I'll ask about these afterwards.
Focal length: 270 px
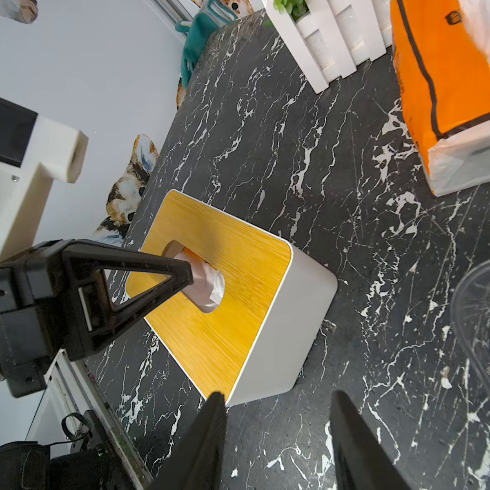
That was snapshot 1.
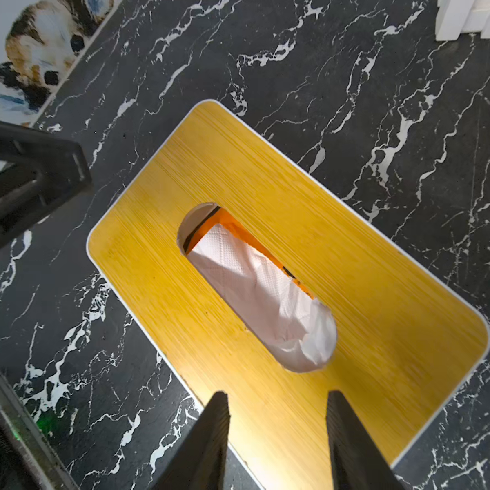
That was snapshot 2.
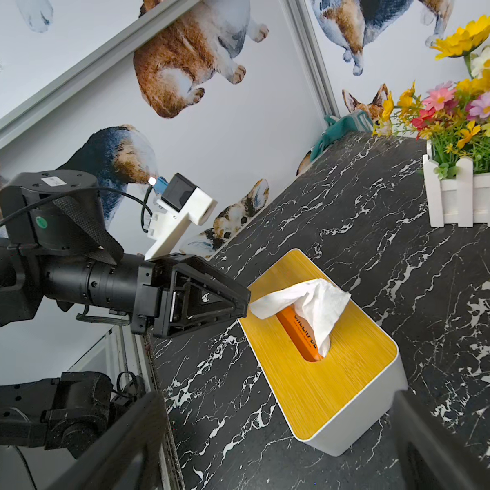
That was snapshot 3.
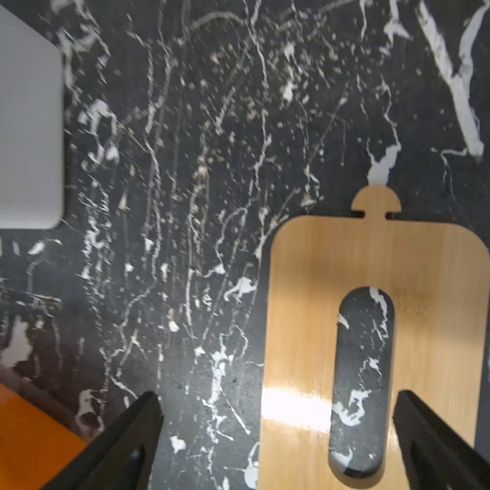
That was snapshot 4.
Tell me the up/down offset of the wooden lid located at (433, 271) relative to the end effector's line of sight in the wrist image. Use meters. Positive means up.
+0.015
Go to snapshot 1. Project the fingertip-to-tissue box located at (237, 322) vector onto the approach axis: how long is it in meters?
0.102
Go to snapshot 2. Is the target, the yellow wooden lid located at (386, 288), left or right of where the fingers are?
right
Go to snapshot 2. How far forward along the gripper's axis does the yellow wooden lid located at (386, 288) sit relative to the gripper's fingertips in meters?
0.052
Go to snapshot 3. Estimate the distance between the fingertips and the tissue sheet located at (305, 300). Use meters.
0.202
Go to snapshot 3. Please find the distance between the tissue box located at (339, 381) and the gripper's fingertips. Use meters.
0.198
